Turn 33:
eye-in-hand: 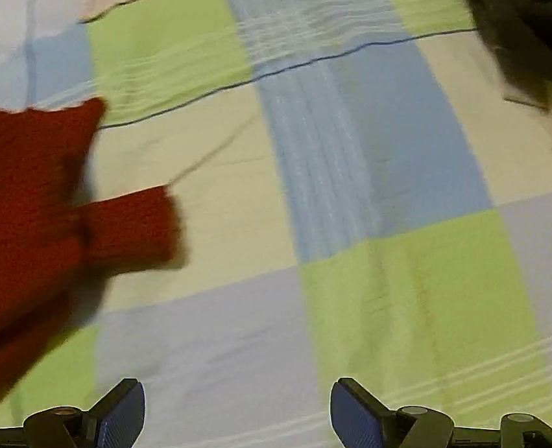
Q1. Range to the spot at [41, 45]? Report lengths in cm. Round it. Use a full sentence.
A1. From the viewpoint of this photo, the spot at [41, 45] is 46 centimetres away.

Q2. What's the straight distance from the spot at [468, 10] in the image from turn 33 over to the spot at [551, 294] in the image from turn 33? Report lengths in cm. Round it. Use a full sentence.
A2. A straight line from the spot at [468, 10] in the image from turn 33 to the spot at [551, 294] in the image from turn 33 would be 27 centimetres long.

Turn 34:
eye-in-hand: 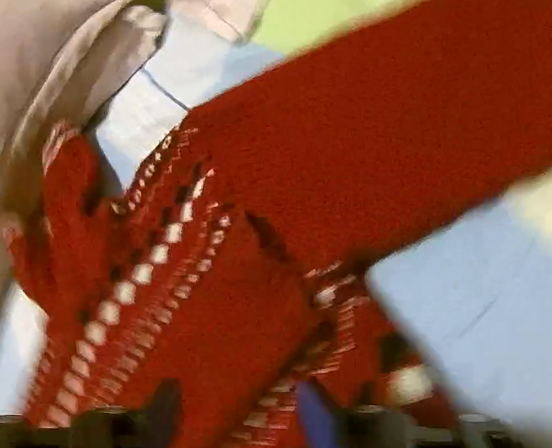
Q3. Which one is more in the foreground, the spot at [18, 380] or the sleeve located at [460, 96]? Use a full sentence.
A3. In this photo, of the spot at [18, 380] and the sleeve located at [460, 96], the one closer to the camera is the sleeve located at [460, 96].

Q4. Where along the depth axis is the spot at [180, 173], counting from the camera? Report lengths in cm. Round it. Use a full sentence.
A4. Relative to the camera, the spot at [180, 173] sits at a depth of 33 centimetres.

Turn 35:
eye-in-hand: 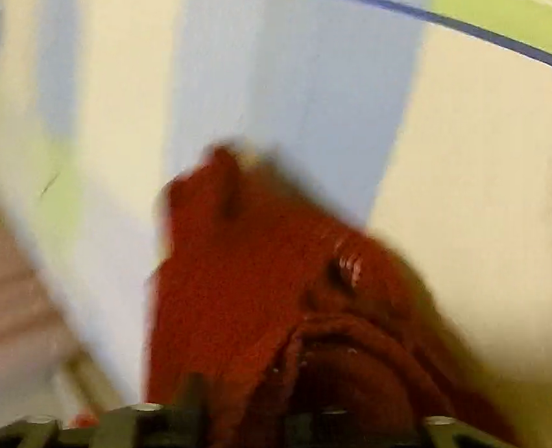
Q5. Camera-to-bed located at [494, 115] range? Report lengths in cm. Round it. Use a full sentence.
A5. Measured from the camera, the bed located at [494, 115] is 14 centimetres away.

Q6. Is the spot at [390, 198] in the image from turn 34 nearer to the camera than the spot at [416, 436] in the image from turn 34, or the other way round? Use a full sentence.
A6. Between the spot at [416, 436] in the image from turn 34 and the spot at [390, 198] in the image from turn 34, the one more in the foreground is the spot at [416, 436] in the image from turn 34.

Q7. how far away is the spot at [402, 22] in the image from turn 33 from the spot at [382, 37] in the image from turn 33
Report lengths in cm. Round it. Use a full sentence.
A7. The spot at [382, 37] in the image from turn 33 and the spot at [402, 22] in the image from turn 33 are 3 centimetres apart.

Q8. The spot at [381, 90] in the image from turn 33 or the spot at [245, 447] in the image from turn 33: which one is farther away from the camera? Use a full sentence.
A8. In terms of distance to the camera, between the spot at [381, 90] in the image from turn 33 and the spot at [245, 447] in the image from turn 33 the larger belongs to the spot at [381, 90] in the image from turn 33.

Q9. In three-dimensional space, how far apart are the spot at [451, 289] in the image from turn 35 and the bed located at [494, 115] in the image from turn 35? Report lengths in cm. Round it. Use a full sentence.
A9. distance from the spot at [451, 289] in the image from turn 35 to the bed located at [494, 115] in the image from turn 35 is roughly 6 centimetres

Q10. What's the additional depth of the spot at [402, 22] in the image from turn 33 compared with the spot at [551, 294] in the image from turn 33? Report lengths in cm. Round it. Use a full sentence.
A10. The depth gap between the spot at [551, 294] in the image from turn 33 and the farther spot at [402, 22] in the image from turn 33 is 12 centimetres.

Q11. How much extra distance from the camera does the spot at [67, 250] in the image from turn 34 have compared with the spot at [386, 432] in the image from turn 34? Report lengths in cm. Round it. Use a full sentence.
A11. The spot at [67, 250] in the image from turn 34 sits deeper in the scene than the spot at [386, 432] in the image from turn 34, by 31 centimetres.

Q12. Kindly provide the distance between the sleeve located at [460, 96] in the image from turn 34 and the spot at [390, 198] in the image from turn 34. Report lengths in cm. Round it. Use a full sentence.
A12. The spot at [390, 198] in the image from turn 34 lies at a distance from the sleeve located at [460, 96] in the image from turn 34 of about 6 centimetres.

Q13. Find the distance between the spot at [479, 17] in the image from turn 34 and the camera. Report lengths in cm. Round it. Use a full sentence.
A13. From where the picture was taken, the spot at [479, 17] in the image from turn 34 is about 20 centimetres away.

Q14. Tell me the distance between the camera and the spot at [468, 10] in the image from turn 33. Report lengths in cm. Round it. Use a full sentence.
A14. From the look of it, the spot at [468, 10] in the image from turn 33 is 40 centimetres from the camera.

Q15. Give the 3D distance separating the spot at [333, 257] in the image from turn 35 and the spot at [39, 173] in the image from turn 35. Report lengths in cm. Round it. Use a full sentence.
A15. The spot at [333, 257] in the image from turn 35 and the spot at [39, 173] in the image from turn 35 are 47 centimetres apart.

